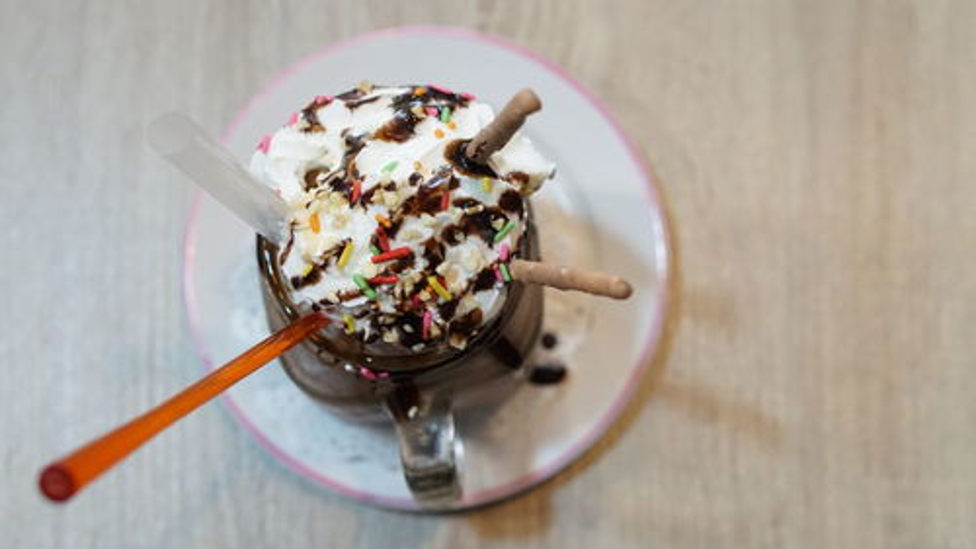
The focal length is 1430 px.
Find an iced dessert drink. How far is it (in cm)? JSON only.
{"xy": [403, 260], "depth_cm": 42.7}
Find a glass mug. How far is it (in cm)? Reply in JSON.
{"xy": [410, 374], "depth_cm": 46.1}
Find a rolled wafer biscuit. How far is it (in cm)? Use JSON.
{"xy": [570, 278], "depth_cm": 39.9}
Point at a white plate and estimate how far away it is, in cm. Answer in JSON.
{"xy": [569, 227], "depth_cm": 55.2}
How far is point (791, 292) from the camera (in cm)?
57.1
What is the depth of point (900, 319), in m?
0.573
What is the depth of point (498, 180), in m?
0.431
